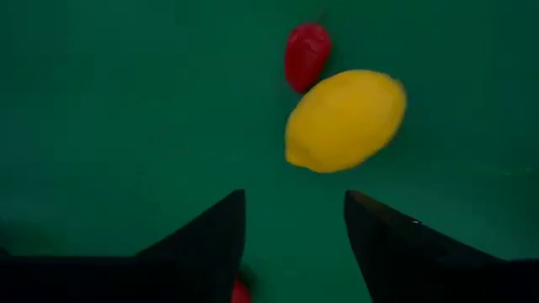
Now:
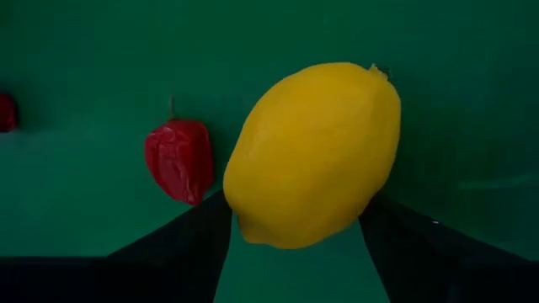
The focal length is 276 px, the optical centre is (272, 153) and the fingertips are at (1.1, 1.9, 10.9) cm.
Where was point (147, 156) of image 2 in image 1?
[291, 38]
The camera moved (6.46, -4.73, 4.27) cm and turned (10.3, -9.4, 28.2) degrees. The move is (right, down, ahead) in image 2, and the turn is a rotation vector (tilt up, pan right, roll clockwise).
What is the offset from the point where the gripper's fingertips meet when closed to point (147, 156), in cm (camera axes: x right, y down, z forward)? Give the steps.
In image 1: (291, 38)
Lens distortion: small
Without the rotation = (291, 38) rotated by (-10.3, 9.4, -28.2) degrees = (290, 84)
Disparity in x = 290 − 147 = 143 px
Pixels from centre = 290 − 272 = 18 px
Depth = (focal length × move right − pixels from centre × move ahead) / disparity = (276 × 6.46 − 18 × 4.27) / 143 = (1782.96 − 76.86) / 143 = 1706.1 / 143 = 11.9 cm
Right of the camera = (x − centre x) × depth / focal length = (147 − 272) × 11.9 / 276 = -5.4 cm
Down from the camera = (y − centre y) × depth / focal length = (156 − 153) × 11.9 / 276 = 0.1 cm
Offset = (right, down, depth) − fingertips = (-5.4, 0.1, 11.9) − (1.1, 1.9, 10.9) = (-6.5, -1.8, 1.0) cm
Would the fingertips close on that exact spot? no
